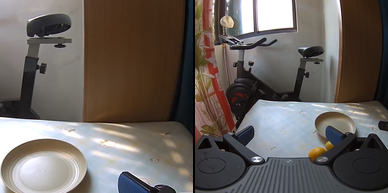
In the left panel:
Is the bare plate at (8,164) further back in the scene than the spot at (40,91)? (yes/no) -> No.
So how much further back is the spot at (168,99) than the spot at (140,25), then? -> It's 4.3in deeper.
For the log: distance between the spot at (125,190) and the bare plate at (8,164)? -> Close to 15.1in.
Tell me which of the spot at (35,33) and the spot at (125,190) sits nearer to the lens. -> The spot at (125,190) is closer.
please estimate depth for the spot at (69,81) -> Somewhere near 49.3in.
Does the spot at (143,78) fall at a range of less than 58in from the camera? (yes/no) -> Yes.
